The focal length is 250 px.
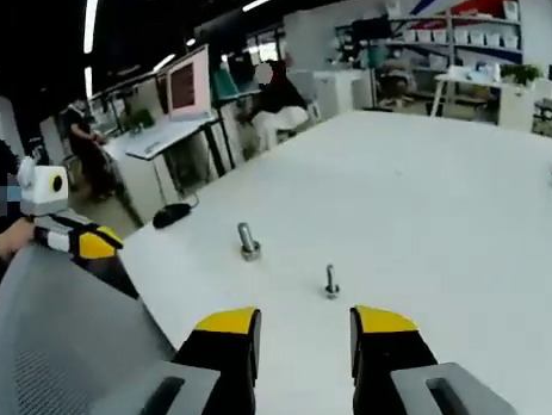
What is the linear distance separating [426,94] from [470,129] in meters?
4.91

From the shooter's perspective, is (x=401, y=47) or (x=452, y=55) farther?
(x=401, y=47)

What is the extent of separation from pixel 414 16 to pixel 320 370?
659.2cm

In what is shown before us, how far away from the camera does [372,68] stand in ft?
12.60

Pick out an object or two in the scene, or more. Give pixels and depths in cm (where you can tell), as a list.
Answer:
- table (470, 210): 40.0 cm
- grey mesh chair (51, 377)

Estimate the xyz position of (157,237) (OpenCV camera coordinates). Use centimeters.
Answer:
(-29.5, 7.7, 57.8)

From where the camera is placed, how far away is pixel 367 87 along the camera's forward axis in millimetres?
3790

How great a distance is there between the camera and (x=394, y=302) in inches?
11.91

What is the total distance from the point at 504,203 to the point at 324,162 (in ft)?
1.68

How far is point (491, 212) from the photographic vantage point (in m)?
0.37

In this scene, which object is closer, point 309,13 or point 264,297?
point 264,297

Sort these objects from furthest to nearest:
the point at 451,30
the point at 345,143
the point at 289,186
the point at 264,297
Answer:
the point at 451,30
the point at 345,143
the point at 289,186
the point at 264,297

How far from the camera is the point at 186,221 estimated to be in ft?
2.02

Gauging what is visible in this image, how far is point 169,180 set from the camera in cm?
222.1

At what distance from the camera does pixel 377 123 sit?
0.96 metres

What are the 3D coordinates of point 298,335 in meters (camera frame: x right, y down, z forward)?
(0.027, 0.169, 0.301)

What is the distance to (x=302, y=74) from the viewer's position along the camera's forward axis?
11.806 ft

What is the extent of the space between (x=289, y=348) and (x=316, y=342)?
0.117 feet
